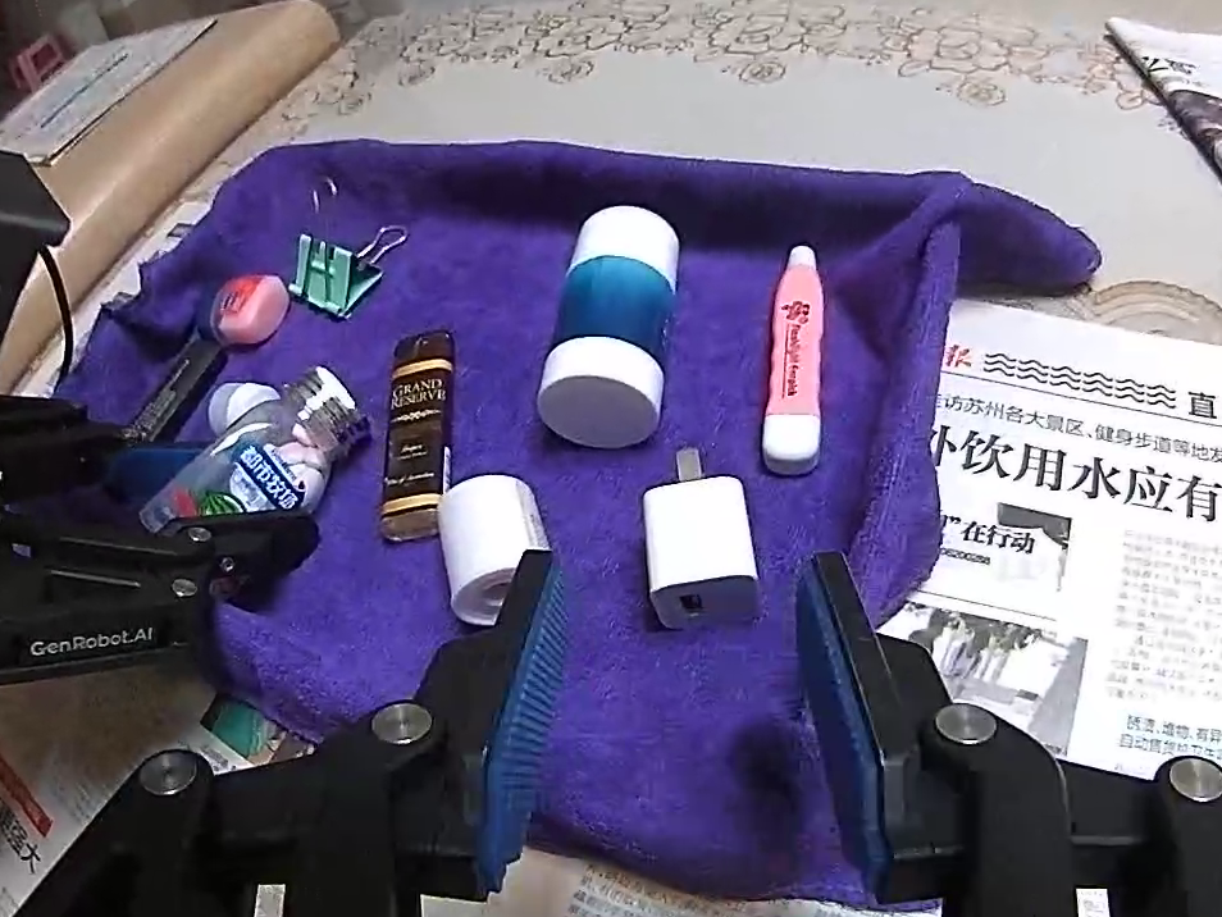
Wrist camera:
Input: From the camera's view, to reach the blue-and-white cylinder near (609,325), which way must the dark brown gold-banded tube near (416,437) travel horizontally?
Output: right
Input: right or left: where does the pink pen-shaped tube near (801,360) have to go to get to the dark brown gold-banded tube near (416,437)?
Output: left
Input: I need the short white cylinder near (493,543) at the pink pen-shaped tube near (801,360). Do I move it left or right in the picture?
Output: right
Input: The white square charger plug near (698,552) stays put; if you carried the short white cylinder near (493,543) there, would you move it right or left across the image?
Output: right
Input: The gripper's maximum opening is 1 centimetre. Is the white square charger plug near (698,552) too wide to go between the fingers?
Output: yes
Input: Should the blue-and-white cylinder near (609,325) go down or up in the frame in order to reach the white square charger plug near (698,552)?
Output: down
